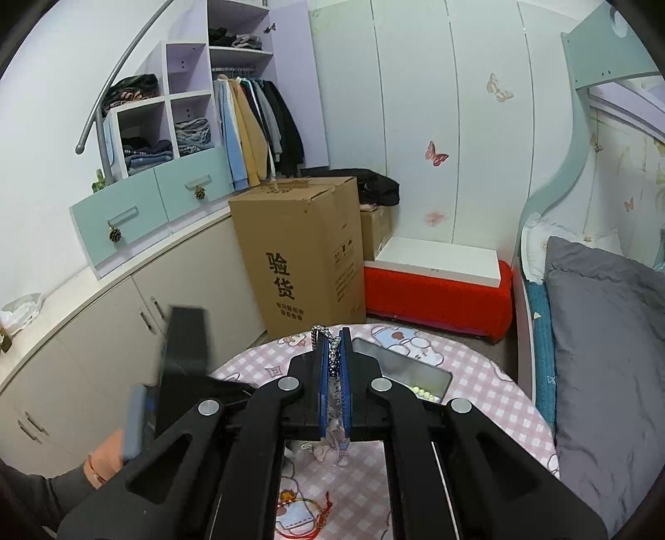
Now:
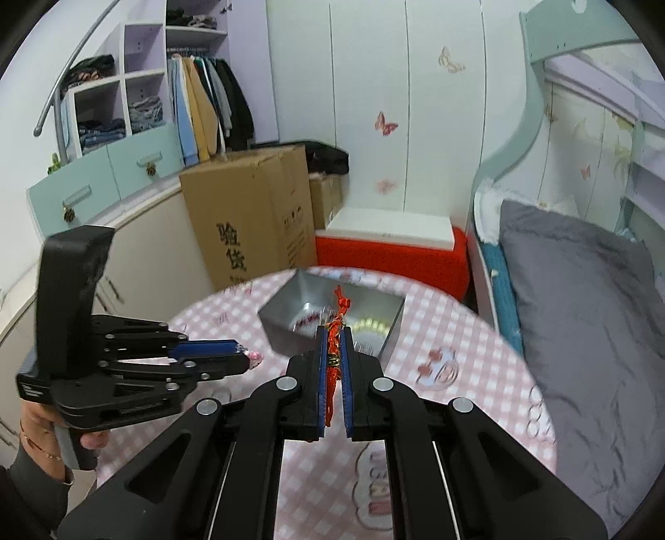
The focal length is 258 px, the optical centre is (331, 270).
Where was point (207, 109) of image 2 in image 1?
[256, 132]
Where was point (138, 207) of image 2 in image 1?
[186, 230]
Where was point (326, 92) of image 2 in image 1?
[376, 119]
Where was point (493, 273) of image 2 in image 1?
[536, 315]
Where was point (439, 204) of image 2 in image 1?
[487, 237]
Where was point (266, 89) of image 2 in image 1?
[315, 114]
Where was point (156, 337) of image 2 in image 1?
moved
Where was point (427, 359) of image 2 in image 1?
hidden
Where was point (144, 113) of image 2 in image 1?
[192, 135]
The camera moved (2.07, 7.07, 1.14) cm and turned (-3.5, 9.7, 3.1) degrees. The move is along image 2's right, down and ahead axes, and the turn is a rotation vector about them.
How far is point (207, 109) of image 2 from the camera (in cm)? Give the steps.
Same point in image 1: (256, 132)
Lens distortion: too large to triangulate
Depth: about 91.7 cm
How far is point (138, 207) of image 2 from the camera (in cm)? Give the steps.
Same point in image 1: (186, 230)
Lens distortion: too large to triangulate
Depth: about 77.5 cm
